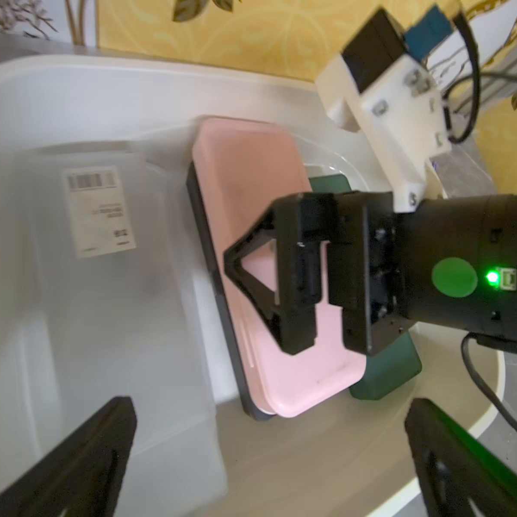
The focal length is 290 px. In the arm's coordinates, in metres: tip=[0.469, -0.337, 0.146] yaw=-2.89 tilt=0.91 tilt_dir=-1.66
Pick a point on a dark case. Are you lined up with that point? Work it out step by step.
Dark case: pixel (208, 250)
Where the gripper would land if lowered vertically: (205, 394)
Offset right in the image: about 0.000 m
Offset up in the image: about 0.095 m
Image right, in the arm's axes = (cos(yaw), sin(yaw)) = (cos(-2.89), sin(-2.89)) = (-0.969, -0.249)
Image up, in the arm's axes = (-sin(yaw), cos(yaw)) = (0.249, -0.969)
Move = offset right * image right + offset up * image up = 0.000 * (-0.969, -0.249) + 0.095 * (0.249, -0.969) = (0.024, -0.092) m
Target = tip + move = (0.469, -0.337) + (0.024, -0.092) = (0.493, -0.429) m
Length of the move = sqrt(0.024^2 + (-0.092)^2) = 0.095 m
Lined up (within 0.02 m)? 0.095 >= 0.02, so no
